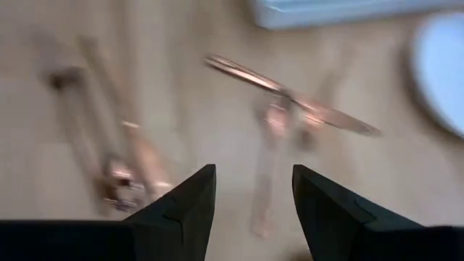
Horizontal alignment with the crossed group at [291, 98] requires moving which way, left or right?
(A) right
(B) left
(A)
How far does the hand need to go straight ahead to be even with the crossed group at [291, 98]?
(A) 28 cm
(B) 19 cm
(B)
